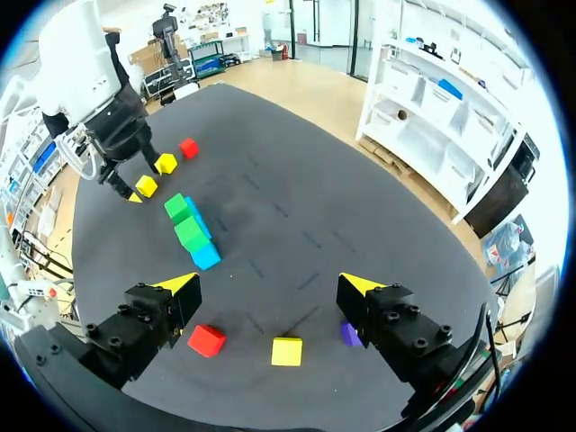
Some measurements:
> Could you estimate how far the spot at (335, 229) is from the camera?
26.6 centimetres
> Could you estimate how far the spot at (395, 120) is from the camera?
103.4 centimetres
> Could you estimate how far the spot at (427, 279) is from the camera?
20.6 centimetres
> Could you estimate how far the spot at (299, 112) is from the camera?
174.7 centimetres
> Could you estimate how far the spot at (427, 152) is from the camera?
113.1 centimetres
